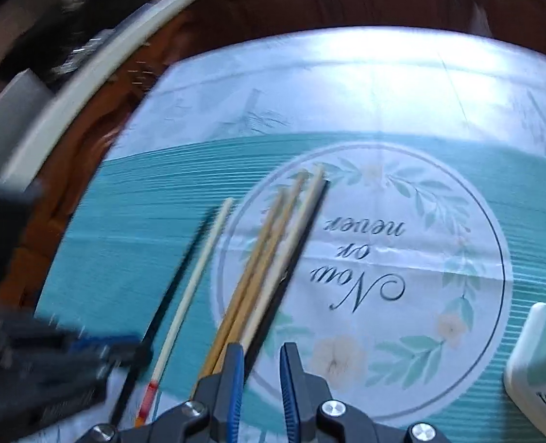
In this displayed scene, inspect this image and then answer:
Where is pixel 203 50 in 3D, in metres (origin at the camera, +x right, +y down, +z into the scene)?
(-0.178, -0.472, 0.695)

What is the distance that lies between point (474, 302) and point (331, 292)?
0.087m

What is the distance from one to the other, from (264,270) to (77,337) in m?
0.132

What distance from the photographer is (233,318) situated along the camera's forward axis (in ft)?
0.568

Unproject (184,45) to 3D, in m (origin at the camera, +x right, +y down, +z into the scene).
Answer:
(-0.208, -0.449, 0.626)

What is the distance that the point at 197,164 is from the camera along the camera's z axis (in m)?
0.271

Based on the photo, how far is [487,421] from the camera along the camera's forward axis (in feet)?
0.323

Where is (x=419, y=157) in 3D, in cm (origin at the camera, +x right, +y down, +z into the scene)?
(10.8, -5.1, 19.9)

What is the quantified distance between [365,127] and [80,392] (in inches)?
10.11

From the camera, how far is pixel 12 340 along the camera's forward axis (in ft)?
0.363

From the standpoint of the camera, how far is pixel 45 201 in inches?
13.55

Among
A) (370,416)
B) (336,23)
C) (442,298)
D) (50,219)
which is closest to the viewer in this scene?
(370,416)

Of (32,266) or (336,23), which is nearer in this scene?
(32,266)

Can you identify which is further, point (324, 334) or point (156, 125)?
point (156, 125)

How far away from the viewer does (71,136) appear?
380mm

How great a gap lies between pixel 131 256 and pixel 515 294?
0.944 feet

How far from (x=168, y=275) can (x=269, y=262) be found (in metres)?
0.081

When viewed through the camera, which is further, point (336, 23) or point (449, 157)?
point (336, 23)

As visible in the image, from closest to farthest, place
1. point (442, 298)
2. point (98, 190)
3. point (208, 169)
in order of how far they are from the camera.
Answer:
1. point (442, 298)
2. point (208, 169)
3. point (98, 190)

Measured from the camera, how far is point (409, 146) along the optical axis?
0.208 m

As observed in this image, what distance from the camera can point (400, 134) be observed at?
0.217 m

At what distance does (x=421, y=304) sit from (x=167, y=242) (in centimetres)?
19.1

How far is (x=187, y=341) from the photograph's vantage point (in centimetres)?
17.7
